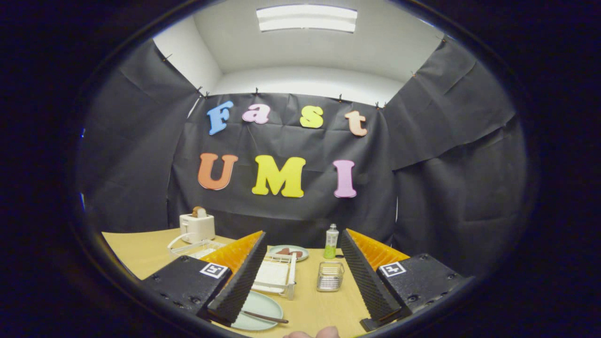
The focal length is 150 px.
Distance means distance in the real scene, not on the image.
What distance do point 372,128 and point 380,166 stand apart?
0.393 meters

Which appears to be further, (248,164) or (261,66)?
(261,66)

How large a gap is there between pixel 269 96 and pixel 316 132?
2.065 feet

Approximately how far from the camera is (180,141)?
0.957 metres

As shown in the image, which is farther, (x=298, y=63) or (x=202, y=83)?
(x=298, y=63)

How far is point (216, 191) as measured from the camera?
93.8cm

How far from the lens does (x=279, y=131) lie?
111.7 cm

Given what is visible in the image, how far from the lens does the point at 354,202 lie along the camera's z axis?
1.001 metres

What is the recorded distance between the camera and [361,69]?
1608 millimetres

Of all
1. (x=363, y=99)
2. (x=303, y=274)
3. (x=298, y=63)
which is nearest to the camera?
(x=303, y=274)

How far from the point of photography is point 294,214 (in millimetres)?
946

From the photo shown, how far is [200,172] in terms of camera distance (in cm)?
95.1

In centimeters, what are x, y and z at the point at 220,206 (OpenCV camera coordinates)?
(-58.8, 27.2, 91.2)

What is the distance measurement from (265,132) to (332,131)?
529 mm

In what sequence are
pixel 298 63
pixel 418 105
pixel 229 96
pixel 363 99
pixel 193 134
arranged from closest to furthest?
pixel 418 105, pixel 193 134, pixel 229 96, pixel 363 99, pixel 298 63

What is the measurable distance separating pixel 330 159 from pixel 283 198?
456 millimetres

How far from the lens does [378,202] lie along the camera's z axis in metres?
0.989

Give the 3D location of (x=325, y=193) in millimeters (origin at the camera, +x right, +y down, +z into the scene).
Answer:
(139, 158, 1004)

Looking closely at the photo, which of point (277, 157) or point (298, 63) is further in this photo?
point (298, 63)

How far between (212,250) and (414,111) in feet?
5.064

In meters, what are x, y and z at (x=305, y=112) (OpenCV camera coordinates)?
(0.009, -0.585, 1.190)

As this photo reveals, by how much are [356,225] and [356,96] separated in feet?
4.692

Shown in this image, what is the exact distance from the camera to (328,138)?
113.2cm
